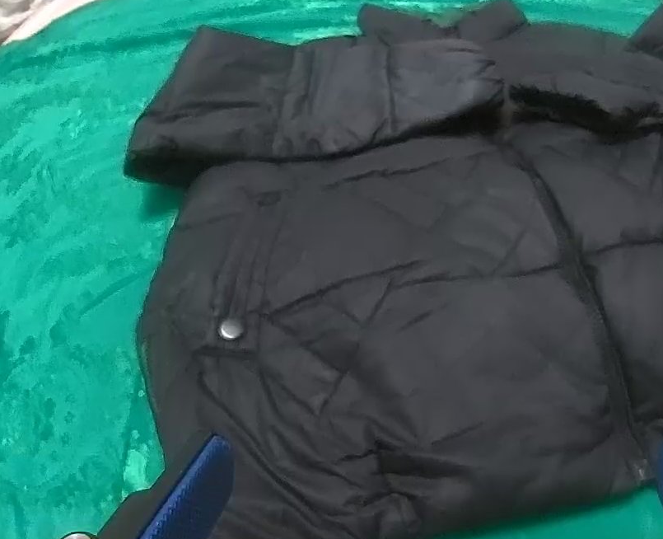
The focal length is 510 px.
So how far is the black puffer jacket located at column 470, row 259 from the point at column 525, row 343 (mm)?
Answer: approx. 61 mm
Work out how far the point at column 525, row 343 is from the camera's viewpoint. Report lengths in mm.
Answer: approx. 250 mm
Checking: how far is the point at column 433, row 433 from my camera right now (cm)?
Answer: approx. 23.5 cm
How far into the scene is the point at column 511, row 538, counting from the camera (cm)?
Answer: approx. 22.3 cm
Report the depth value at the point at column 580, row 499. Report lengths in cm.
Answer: approx. 21.6 cm
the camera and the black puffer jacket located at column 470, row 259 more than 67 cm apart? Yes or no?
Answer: no
